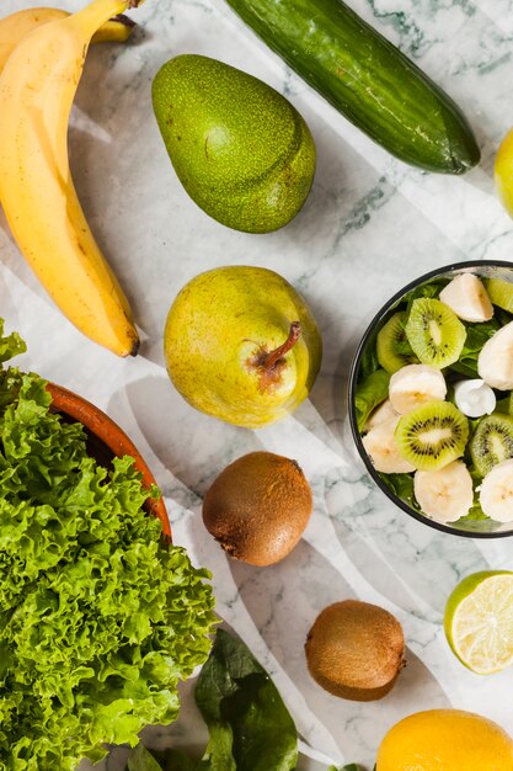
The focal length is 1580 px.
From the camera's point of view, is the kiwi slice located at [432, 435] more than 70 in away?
No

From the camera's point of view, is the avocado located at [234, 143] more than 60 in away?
No

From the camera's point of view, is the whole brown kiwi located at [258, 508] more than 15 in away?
Yes

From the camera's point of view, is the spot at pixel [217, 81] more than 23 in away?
Yes

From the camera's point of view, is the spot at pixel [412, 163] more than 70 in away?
No

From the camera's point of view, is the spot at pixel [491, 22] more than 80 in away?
No

